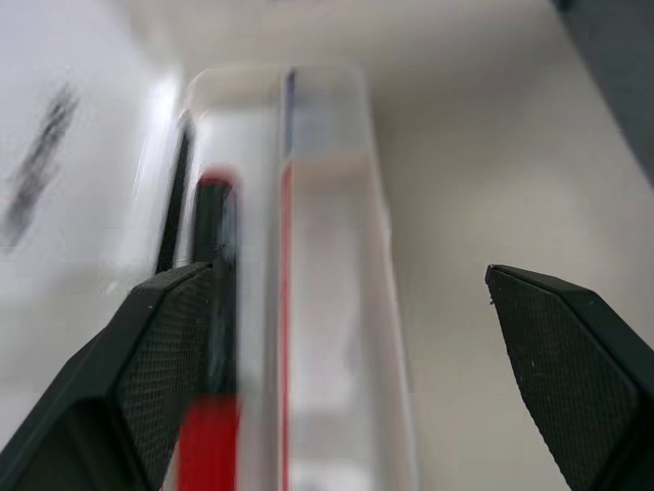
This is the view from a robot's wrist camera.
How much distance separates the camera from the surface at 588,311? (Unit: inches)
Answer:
around 2.7 inches
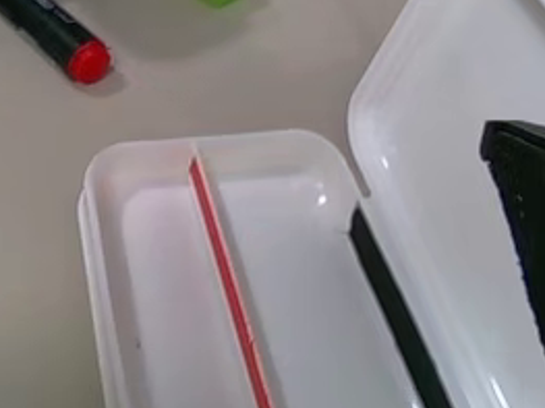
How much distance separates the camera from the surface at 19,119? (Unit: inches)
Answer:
around 11.2 inches
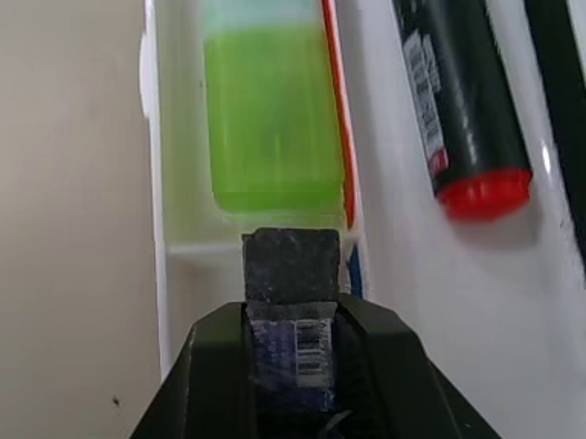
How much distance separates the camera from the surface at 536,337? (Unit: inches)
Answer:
around 4.7 inches
